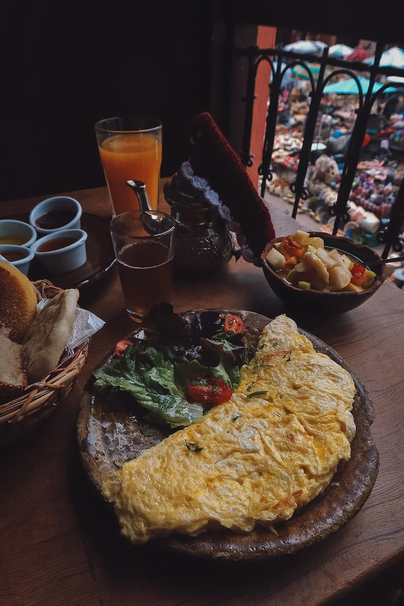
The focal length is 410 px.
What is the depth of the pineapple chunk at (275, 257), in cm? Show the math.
Edges: (267, 253), (283, 266)
True span ≈ 2.2 cm
Span in pixels = √((283 - 267)² + (266 - 253)²) = 21 px
Distance = focal length × true span / span in pixels = 410 × 2.2 / 21 = 43.0 cm
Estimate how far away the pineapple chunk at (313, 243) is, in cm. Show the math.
Edges: (305, 242), (323, 242)
True span ≈ 2.0 cm
Span in pixels = 323 - 305 = 18 px
Distance = focal length × true span / span in pixels = 410 × 2.0 / 18 = 45.6 cm
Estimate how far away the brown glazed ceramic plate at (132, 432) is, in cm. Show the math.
Edges: (77, 445), (376, 445)
True span ≈ 19.5 cm
Span in pixels = 376 - 77 = 299 px
Distance = focal length × true span / span in pixels = 410 × 19.5 / 299 = 26.7 cm
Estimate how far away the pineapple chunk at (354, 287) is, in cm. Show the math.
Edges: (344, 287), (363, 289)
True span ≈ 1.9 cm
Span in pixels = √((363 - 344)² + (289 - 287)²) = 19 px
Distance = focal length × true span / span in pixels = 410 × 1.9 / 19 = 41.0 cm
